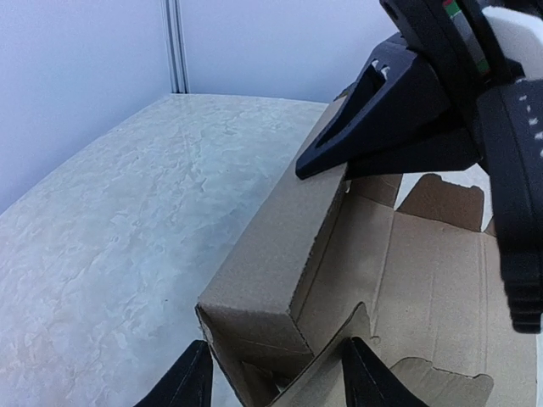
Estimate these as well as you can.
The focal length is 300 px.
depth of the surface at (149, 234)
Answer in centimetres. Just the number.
26.8
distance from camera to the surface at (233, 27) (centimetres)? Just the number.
56.5
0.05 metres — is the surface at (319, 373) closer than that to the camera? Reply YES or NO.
NO.
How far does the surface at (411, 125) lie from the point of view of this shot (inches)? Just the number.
3.8
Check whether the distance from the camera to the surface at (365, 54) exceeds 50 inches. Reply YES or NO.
NO.
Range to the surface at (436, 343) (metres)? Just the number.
0.157
